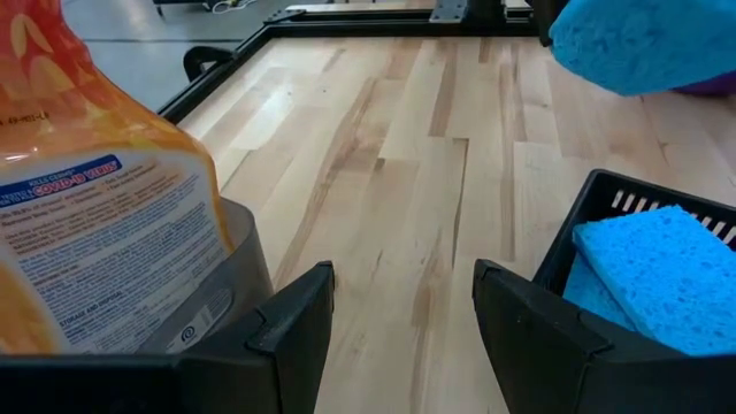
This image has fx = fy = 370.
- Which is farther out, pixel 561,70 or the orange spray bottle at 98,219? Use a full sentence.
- Of pixel 561,70 and the orange spray bottle at 98,219, the more remote from the camera is pixel 561,70.
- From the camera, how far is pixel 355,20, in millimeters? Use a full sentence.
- In camera coordinates, pixel 355,20 has a depth of 650 millimeters.
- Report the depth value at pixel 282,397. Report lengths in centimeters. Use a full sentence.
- Pixel 282,397 has a depth from the camera of 6 centimeters.
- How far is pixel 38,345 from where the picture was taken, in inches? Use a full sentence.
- The estimated depth of pixel 38,345 from the camera is 6 inches.
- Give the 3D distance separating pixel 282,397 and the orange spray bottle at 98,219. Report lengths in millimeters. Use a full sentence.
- Measured point to point, pixel 282,397 and the orange spray bottle at 98,219 are 140 millimeters apart.
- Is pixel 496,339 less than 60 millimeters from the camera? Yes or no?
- No.
